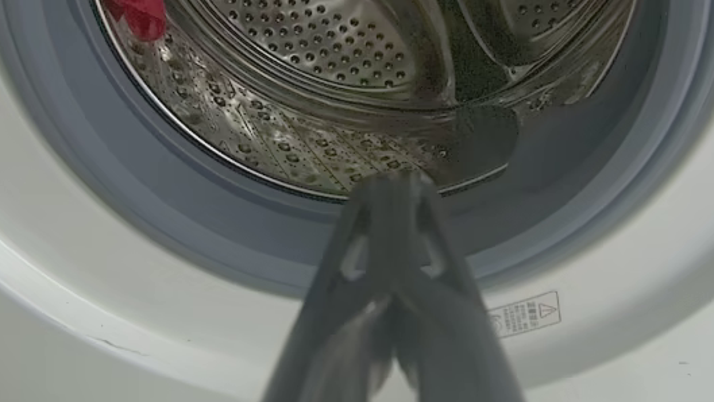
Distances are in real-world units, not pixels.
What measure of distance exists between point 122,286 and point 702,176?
339 mm

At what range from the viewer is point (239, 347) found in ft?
1.445

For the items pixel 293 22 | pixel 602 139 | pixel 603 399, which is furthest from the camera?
pixel 293 22

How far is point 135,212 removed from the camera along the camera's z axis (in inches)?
14.98

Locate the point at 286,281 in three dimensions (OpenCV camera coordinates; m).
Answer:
(-0.041, 0.047, 0.401)

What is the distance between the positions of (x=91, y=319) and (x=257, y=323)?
10.0cm

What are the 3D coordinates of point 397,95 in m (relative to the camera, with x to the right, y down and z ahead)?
(0.047, -0.123, 0.770)

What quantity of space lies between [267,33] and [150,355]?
40.9 centimetres

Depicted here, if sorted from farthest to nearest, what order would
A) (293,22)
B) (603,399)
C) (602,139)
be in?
(293,22), (603,399), (602,139)

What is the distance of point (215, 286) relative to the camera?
1.362 ft

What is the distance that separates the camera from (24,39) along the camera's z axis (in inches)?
12.90

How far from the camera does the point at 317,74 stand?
2.483 ft

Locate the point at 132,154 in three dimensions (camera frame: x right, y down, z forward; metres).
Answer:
(-0.125, -0.026, 0.380)

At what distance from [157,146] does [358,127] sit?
1.231ft

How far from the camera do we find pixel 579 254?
1.217 feet

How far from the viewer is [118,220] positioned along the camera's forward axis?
392 millimetres

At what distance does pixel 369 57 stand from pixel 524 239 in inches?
16.64

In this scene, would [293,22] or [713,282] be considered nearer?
[713,282]

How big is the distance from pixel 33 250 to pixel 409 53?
45.5 centimetres

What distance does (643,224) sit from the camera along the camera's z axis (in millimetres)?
353

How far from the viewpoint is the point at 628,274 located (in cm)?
37.3

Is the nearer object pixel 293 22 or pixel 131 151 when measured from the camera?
pixel 131 151

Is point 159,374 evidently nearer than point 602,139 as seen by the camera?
No
